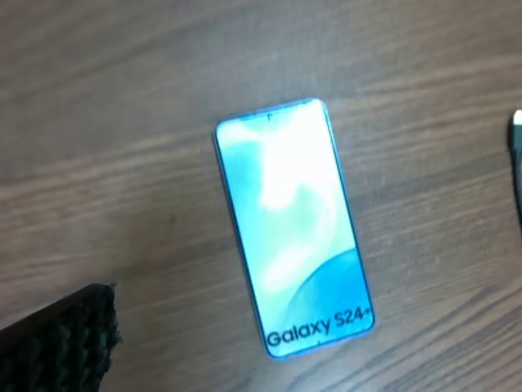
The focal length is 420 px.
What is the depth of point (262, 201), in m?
0.274
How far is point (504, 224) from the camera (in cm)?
31.1
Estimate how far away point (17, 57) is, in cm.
25.8
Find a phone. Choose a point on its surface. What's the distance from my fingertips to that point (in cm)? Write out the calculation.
Where the fingertips would meet: at (315, 308), depth ≈ 9.5 cm
Phone: at (274, 142), depth ≈ 27.8 cm
Ahead = object depth - fingertip depth = 27.8 - 9.5 = 18.3 cm
Right of the fingertips ≈ -2.9 cm
Down from the fingertips ≈ -4.4 cm
Straight-line distance = sqrt(ahead^2 + right^2 + down^2) = sqrt(18.3^2 + (-2.9)^2 + (-4.4)^2) = 19.0 cm
